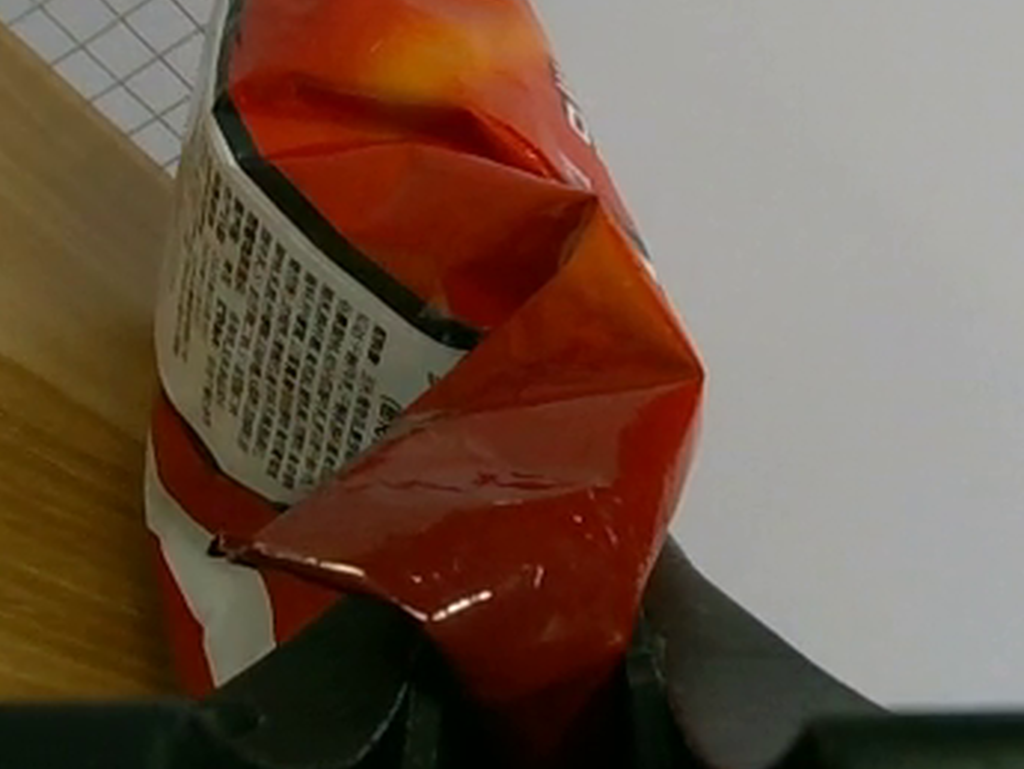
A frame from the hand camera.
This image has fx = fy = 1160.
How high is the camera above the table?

The lens's height over the table is 5.6 in.

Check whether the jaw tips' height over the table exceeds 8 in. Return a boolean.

false

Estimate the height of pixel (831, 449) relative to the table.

Pixel (831, 449) is 4.7 in above the table.

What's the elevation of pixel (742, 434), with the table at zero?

Relative to the table, the height of pixel (742, 434) is 3.6 in.

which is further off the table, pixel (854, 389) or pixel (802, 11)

The one that's higher is pixel (802, 11).

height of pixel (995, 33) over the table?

Relative to the table, the height of pixel (995, 33) is 9.3 in.

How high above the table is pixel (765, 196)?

Relative to the table, the height of pixel (765, 196) is 5.4 in.

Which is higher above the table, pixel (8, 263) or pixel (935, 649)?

Of pixel (8, 263) and pixel (935, 649), pixel (935, 649) is higher.

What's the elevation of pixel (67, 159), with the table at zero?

Pixel (67, 159) is 0.0 in above the table.

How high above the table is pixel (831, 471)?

Pixel (831, 471) is 4.6 in above the table.

